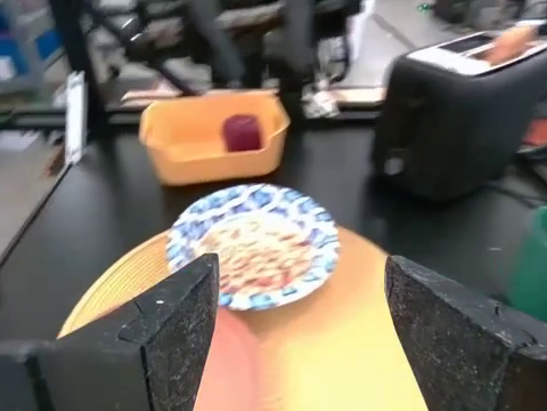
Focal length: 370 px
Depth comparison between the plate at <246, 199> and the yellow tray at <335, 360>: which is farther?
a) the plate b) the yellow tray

a

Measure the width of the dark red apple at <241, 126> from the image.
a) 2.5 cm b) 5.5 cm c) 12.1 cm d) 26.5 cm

b

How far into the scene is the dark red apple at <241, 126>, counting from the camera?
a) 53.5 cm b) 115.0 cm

a

